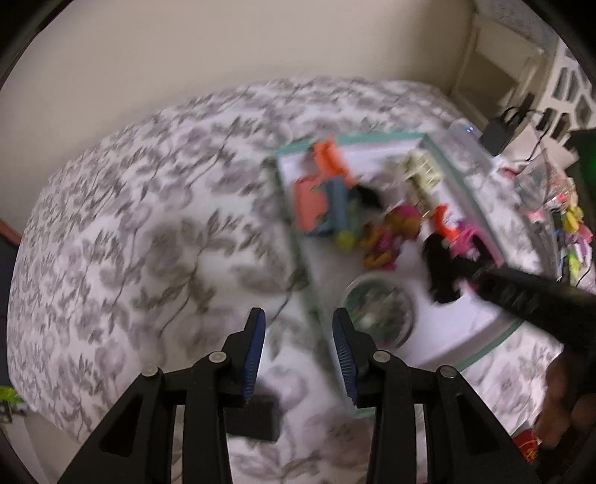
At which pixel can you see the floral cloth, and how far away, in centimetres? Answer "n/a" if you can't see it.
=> (130, 242), 25 centimetres
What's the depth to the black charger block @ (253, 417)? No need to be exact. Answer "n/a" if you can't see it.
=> about 16 centimetres
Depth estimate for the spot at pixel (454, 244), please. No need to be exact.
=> about 16 centimetres
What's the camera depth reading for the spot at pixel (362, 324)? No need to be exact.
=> about 17 centimetres
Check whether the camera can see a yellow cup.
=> no
